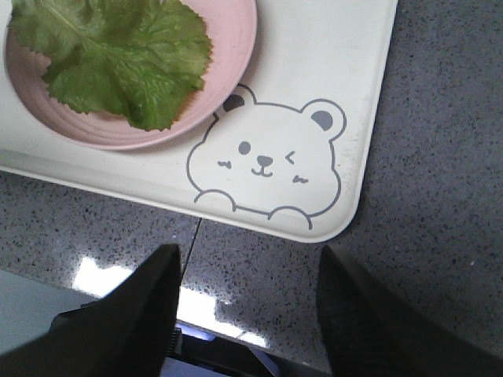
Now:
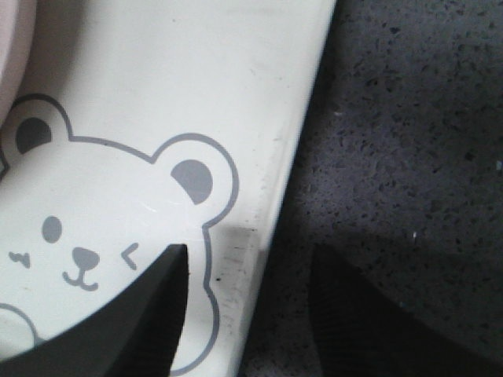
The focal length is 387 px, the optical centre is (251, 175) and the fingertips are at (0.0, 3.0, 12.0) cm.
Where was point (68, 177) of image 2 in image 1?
[254, 122]
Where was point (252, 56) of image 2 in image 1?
[349, 65]
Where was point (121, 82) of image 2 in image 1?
[283, 77]
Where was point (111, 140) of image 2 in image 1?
[278, 103]
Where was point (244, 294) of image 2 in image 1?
[354, 170]
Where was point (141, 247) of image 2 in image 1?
[296, 153]
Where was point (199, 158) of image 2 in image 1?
[325, 109]
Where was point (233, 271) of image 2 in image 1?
[347, 161]
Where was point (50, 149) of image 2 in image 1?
[243, 109]
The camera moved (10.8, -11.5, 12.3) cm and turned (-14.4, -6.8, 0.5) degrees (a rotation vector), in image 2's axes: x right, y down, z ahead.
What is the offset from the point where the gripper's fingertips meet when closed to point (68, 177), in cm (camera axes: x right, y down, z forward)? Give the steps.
Match in image 1: (254, 122)
Lens distortion: small
Without the rotation = (254, 122) rotated by (14.4, 6.8, -0.5) degrees = (301, 16)
Shift in x = 301 - 68 = 233 px
Pixels from centre = 301 - 251 = 50 px
Depth = (focal length * move right - pixels from centre * move ahead) / shift = (387 * 10.8 - 50 * 12.3) / 233 = (4179.6 - 615) / 233 = 3564.6 / 233 = 15.3 cm
Right of the camera = (x - centre x) * depth / focal length = (68 - 251) * 15.3 / 387 = -7.2 cm
Down from the camera = (y - centre y) * depth / focal length = (177 - 175) * 15.3 / 387 = 0.1 cm
Offset = (right, down, depth) - fingertips = (-7.2, 0.1, 15.3) - (0.0, 3.0, 12.0) = (-7.2, -2.9, 3.3) cm
Is that point where the fingertips would close? no
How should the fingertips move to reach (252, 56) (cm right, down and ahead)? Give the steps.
Match in image 1: (349, 65)
Lens distortion: small
Without the rotation = (349, 65) rotated by (14.4, 6.8, -0.5) degrees = (413, -60)
Shift in x = 413 - 252 = 161 px
Pixels from centre = 413 - 251 = 162 px
Depth = (focal length * move right - pixels from centre * move ahead) / shift = (387 * 10.8 - 162 * 12.3) / 161 = (4179.6 - 1992.6) / 161 = 2187 / 161 = 13.6 cm
Right of the camera = (x - centre x) * depth / focal length = (252 - 251) * 13.6 / 387 = 0.0 cm
Down from the camera = (y - centre y) * depth / focal length = (56 - 175) * 13.6 / 387 = -4.2 cm
Offset = (right, down, depth) - fingertips = (0.0, -4.2, 13.6) - (0.0, 3.0, 12.0) = (0.0, -7.2, 1.6) cm
Is that point where the fingertips would close? no
